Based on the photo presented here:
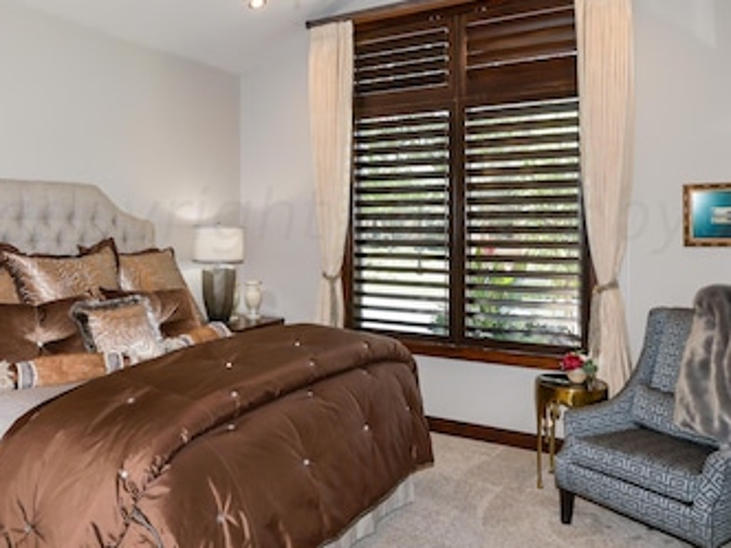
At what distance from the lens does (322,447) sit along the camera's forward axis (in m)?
2.59

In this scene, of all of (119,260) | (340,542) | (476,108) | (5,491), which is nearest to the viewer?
(5,491)

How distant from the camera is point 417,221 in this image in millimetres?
4753

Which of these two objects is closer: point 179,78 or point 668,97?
point 668,97

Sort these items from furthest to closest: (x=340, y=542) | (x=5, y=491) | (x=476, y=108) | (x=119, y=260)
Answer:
(x=476, y=108), (x=119, y=260), (x=340, y=542), (x=5, y=491)

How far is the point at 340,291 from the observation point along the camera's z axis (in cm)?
498

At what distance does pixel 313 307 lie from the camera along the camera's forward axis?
5.16 m

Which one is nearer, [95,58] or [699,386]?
[699,386]

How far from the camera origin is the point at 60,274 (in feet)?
10.6

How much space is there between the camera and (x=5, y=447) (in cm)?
204

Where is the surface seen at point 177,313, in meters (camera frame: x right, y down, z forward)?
(-0.99, 0.20, 3.37)

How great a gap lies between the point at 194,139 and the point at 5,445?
3.27m

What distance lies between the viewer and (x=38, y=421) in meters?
2.08

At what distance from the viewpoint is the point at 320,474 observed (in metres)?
2.53

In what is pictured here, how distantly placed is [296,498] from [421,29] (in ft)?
11.3

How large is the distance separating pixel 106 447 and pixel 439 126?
3.36 metres

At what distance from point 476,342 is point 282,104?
2.37m

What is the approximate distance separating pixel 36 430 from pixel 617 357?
3214 millimetres

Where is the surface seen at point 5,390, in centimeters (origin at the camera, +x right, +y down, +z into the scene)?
(-142, 46, 249)

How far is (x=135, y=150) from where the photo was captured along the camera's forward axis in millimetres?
4381

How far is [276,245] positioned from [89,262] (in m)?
2.04

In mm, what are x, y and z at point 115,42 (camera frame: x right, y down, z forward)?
(-1692, -1564, 4169)

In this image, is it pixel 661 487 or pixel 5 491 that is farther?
pixel 661 487
